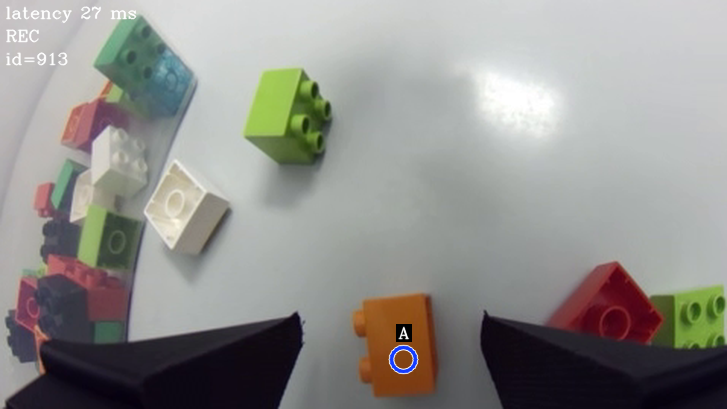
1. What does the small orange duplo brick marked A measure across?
20mm
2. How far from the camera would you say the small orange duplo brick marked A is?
99mm
